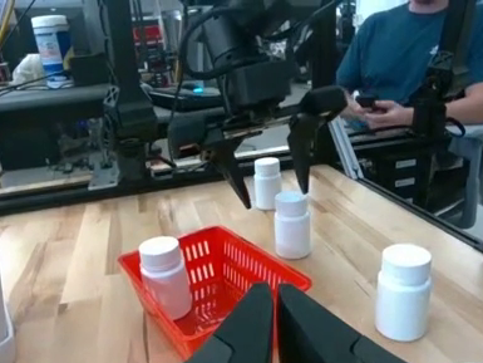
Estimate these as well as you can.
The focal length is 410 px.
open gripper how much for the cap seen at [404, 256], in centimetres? 3.5
